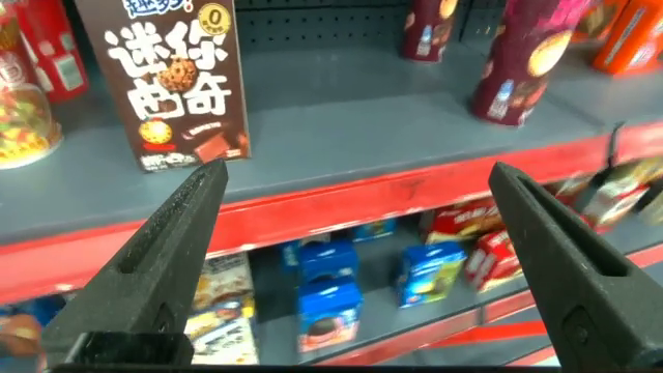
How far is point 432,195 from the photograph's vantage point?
33.5 centimetres

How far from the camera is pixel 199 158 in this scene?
29.1 cm

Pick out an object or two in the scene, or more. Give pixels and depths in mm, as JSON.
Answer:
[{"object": "maroon chip can", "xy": [523, 72], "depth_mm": 342}, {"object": "brown cookie box", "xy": [177, 77], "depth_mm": 241}, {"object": "red lip", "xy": [342, 197], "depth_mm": 300}]

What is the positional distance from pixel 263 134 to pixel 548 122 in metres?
0.325

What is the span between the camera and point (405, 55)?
0.504 meters

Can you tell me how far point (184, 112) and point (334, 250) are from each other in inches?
14.12

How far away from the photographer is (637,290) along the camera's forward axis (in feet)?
0.250

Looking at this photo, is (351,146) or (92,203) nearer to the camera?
(92,203)

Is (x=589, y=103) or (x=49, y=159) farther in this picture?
(x=589, y=103)

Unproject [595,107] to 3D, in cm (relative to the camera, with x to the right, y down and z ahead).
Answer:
(33.5, -10.8, 44.3)

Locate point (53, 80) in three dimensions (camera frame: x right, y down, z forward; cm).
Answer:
(-27.5, -11.0, 34.0)

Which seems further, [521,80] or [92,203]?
[521,80]

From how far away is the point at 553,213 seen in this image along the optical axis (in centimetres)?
9.9

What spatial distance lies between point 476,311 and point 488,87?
0.473 metres

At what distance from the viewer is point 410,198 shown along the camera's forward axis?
327 mm

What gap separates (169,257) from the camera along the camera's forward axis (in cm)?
8.2

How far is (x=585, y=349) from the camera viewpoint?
0.080 metres

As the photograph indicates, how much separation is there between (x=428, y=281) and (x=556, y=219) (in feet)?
1.802
